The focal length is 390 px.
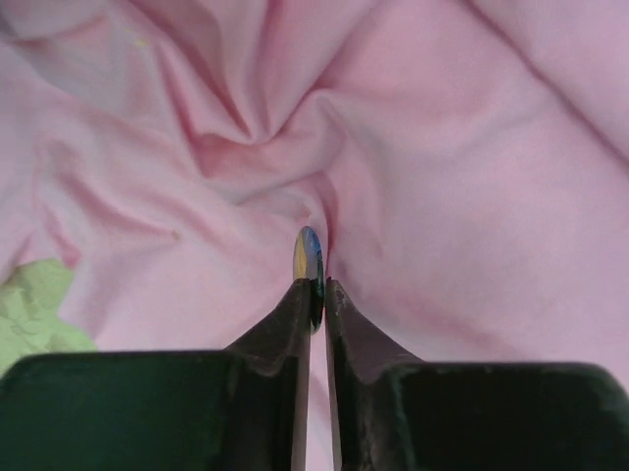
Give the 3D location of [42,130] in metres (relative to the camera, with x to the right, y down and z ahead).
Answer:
(-0.131, -0.052, 0.179)

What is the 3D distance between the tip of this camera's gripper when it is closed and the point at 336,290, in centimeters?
2.1

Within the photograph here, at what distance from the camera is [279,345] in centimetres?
8.5

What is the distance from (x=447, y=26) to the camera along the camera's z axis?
0.467 feet

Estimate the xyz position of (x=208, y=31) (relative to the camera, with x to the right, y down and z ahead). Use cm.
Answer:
(-4.5, -8.3, 15.0)

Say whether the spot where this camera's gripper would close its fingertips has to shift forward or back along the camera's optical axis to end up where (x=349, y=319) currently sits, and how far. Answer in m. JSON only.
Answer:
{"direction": "back", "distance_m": 0.047}

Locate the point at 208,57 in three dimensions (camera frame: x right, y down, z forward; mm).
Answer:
(-44, -72, 150)

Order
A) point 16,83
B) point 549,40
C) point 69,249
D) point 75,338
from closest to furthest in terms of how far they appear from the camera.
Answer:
point 549,40
point 16,83
point 69,249
point 75,338

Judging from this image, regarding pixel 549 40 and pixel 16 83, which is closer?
pixel 549 40

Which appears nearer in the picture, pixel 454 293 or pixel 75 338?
pixel 454 293

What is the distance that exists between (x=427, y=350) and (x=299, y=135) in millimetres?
122

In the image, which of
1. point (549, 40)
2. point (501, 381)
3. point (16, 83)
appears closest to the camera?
point (501, 381)

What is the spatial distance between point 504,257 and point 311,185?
0.092 meters

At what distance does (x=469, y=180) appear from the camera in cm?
16.2

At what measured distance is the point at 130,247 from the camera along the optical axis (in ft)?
0.630

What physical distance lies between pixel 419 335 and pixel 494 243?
0.057m

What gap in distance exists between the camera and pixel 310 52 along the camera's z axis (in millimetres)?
142

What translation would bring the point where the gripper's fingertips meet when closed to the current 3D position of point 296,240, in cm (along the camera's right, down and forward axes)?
(-1.1, -1.8, 2.9)

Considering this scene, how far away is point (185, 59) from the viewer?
0.128 metres

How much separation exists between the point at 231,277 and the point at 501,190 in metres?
0.131

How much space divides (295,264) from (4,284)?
0.174 meters

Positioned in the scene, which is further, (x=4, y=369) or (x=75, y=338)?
(x=75, y=338)

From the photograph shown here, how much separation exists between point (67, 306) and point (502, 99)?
230 millimetres

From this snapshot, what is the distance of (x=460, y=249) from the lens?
17.3cm

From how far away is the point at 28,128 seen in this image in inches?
7.06

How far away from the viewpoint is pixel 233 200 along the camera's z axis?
0.494 ft

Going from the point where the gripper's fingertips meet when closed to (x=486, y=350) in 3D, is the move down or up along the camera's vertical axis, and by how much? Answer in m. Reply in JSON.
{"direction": "down", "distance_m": 0.036}
